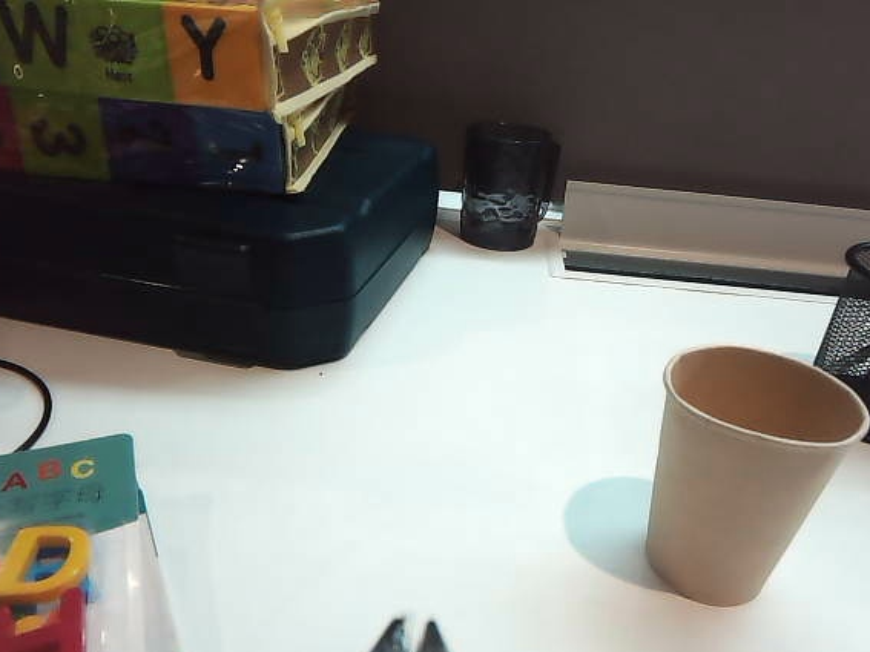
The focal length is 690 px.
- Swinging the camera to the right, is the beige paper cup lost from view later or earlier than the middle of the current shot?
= later
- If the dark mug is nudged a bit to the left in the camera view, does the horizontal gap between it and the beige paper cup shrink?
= no
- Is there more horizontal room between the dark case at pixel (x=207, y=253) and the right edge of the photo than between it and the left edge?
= yes
